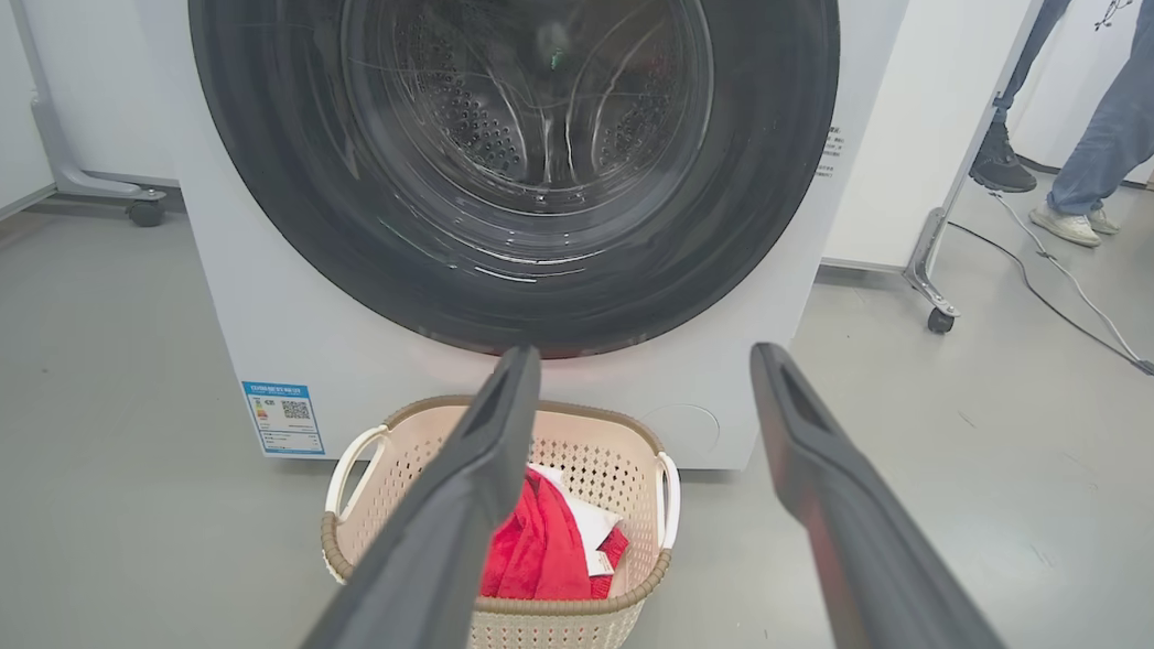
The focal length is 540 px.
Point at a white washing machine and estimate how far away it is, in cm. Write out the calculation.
Position in the image: (519, 82)
Edge pixels: (179, 174), (848, 174)
Apparent size = 848 - 179 = 669 px
Physical size ~ 55.0 cm
Distance = focal length * physical size / apparent size = 540 * 55.0 / 669 = 44.4 cm
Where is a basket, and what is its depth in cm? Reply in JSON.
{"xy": [593, 443], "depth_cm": 54.7}
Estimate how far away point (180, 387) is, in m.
0.618
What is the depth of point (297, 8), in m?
0.359
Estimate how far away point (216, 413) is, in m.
0.601
